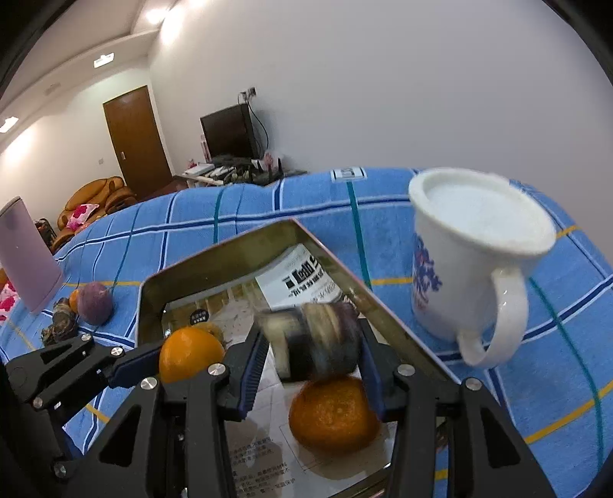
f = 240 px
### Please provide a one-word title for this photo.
Gripping

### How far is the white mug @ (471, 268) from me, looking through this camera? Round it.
Approximately 0.09 metres.

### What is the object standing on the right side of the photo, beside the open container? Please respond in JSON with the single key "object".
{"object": "mug"}

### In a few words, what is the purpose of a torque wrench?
Tightening fasteners to a set torque

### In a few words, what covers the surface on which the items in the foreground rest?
A blue checked cloth

